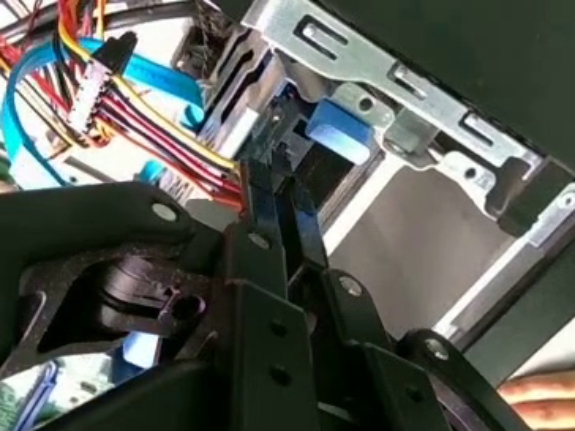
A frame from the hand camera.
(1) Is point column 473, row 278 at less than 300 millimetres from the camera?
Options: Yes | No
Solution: Yes
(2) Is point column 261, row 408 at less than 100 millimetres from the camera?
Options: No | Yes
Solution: Yes
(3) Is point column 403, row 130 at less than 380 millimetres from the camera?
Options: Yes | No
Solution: Yes
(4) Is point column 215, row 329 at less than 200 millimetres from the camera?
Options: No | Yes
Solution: Yes
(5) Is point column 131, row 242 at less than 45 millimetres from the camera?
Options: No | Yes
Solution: No
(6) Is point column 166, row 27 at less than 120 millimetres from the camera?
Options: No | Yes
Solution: No
